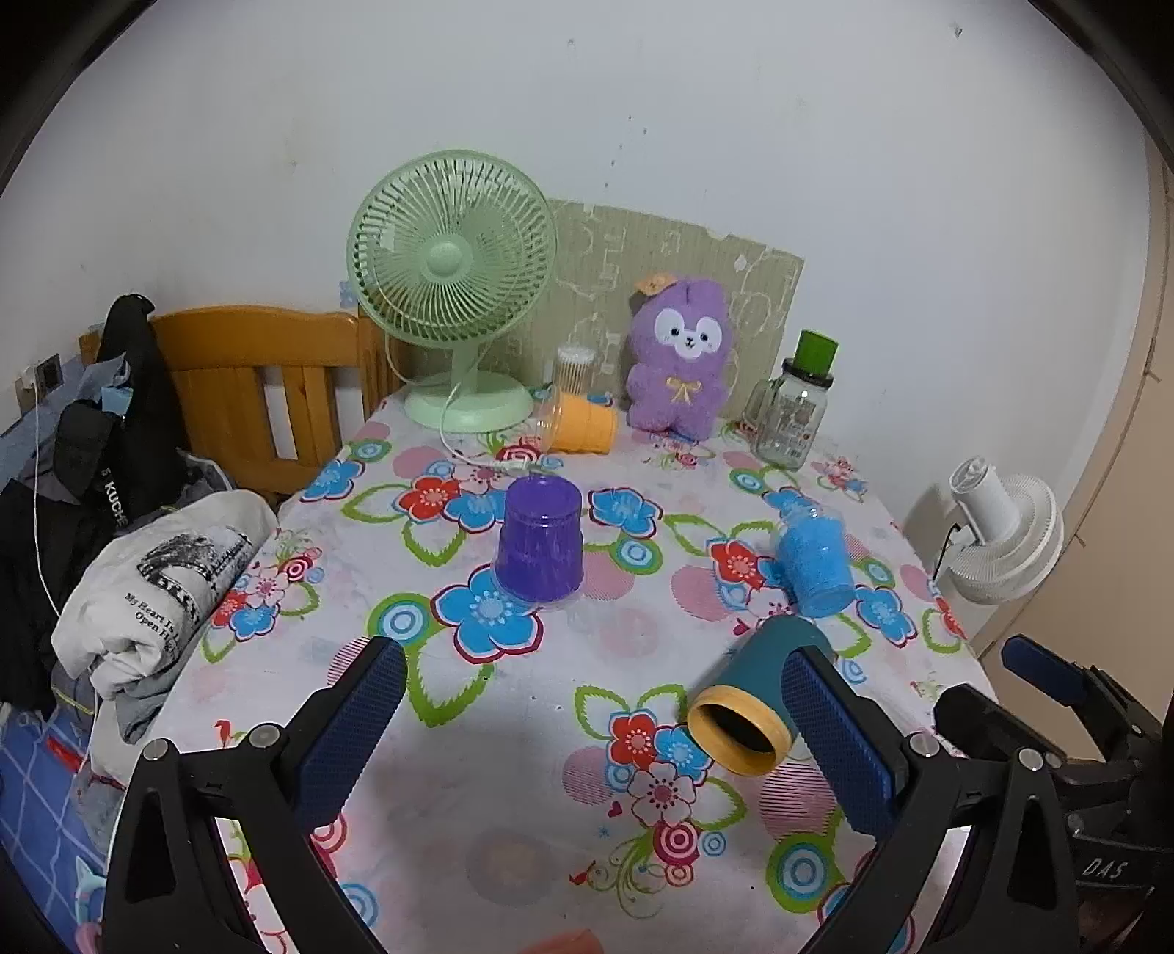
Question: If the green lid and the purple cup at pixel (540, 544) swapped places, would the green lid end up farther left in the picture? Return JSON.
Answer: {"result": "yes"}

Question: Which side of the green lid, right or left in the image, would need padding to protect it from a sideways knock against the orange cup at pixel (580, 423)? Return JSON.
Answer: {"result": "left"}

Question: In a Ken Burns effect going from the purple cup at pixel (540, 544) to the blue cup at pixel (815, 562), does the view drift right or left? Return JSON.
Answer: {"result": "right"}

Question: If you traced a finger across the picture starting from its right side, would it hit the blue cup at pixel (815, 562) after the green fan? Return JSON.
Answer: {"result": "no"}

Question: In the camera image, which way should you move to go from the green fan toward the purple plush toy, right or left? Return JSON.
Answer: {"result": "right"}

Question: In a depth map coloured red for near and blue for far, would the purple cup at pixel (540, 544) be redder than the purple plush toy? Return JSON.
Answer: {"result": "yes"}

